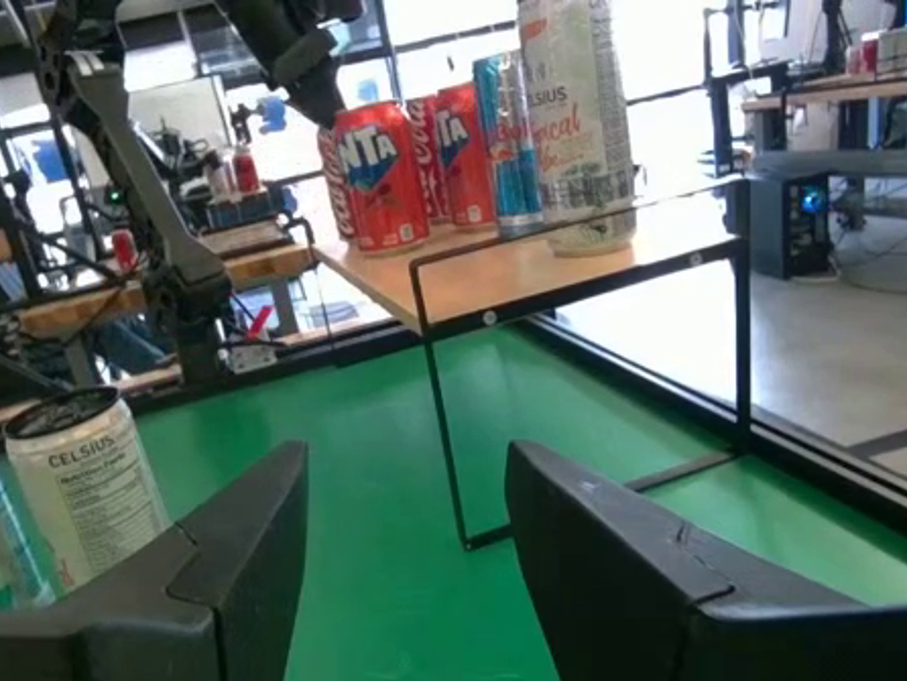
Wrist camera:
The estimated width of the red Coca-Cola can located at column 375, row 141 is 60 mm.
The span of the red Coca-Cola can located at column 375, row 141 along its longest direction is 117 mm.
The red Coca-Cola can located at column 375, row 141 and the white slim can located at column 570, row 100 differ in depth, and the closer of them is the white slim can.
